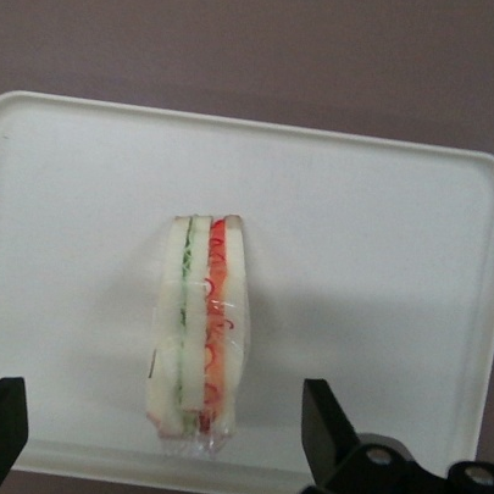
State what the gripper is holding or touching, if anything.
The gripper doesn't appear to be holding anything.

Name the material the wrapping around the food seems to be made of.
clear plastic film

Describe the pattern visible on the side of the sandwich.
lengthwise white, green and red stripes

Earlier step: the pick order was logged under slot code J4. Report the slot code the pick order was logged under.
J4

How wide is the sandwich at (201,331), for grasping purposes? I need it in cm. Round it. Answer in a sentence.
Edge to edge, the sandwich at (201,331) spans 5 centimetres.

